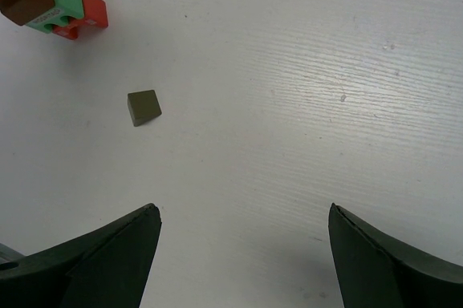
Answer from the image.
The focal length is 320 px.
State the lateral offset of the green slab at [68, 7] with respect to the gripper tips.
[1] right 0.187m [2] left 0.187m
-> 2
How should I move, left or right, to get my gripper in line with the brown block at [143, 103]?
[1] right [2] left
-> 2
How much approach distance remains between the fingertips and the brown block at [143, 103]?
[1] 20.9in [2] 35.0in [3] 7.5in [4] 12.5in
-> 3
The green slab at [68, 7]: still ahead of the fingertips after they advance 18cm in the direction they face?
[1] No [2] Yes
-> 2
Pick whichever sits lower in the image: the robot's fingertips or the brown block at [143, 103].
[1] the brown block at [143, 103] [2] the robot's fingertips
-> 2
